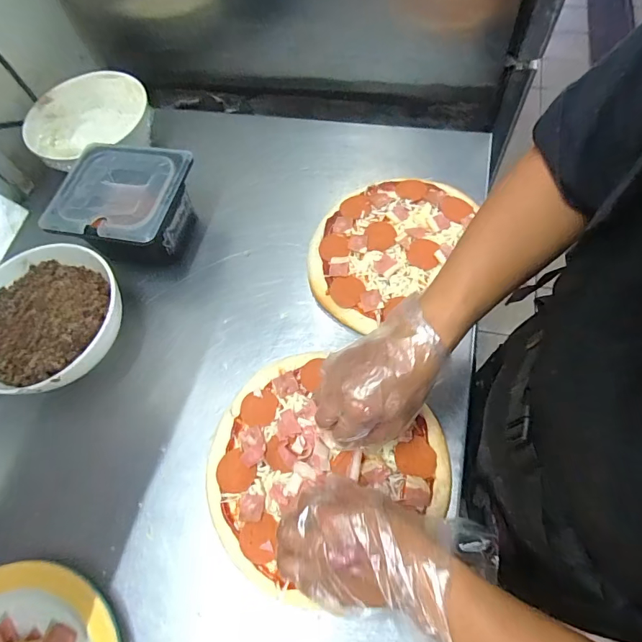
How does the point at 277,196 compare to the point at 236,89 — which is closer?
the point at 277,196

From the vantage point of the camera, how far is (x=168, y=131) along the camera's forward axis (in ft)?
2.367

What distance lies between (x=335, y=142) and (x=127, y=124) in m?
0.333

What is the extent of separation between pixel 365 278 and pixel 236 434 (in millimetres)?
255

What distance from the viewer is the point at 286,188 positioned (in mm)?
660

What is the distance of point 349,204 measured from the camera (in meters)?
0.607

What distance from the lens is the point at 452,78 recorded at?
0.686 meters

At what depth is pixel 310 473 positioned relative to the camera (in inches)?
17.54

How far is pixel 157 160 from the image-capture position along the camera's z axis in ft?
1.929

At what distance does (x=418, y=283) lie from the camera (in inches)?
21.14

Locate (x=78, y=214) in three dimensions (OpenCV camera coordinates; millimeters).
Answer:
(-329, -145, 561)

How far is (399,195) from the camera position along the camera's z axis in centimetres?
59.5

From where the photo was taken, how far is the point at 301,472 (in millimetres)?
448

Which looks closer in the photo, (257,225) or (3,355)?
(3,355)

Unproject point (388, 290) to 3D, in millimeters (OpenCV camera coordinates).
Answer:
(88, -40, 539)

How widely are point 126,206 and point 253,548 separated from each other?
45.8 cm

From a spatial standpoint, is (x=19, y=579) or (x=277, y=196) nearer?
(x=19, y=579)

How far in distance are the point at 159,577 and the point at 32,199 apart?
2.179ft

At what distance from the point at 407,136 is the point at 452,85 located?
0.372ft

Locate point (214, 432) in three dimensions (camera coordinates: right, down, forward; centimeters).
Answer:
(-13.0, 13.6, 50.3)

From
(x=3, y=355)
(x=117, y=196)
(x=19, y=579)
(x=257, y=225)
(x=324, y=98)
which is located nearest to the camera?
(x=19, y=579)

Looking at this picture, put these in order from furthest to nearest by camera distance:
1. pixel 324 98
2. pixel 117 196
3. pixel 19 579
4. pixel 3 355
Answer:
pixel 324 98 > pixel 117 196 > pixel 3 355 > pixel 19 579

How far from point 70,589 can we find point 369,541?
346 millimetres
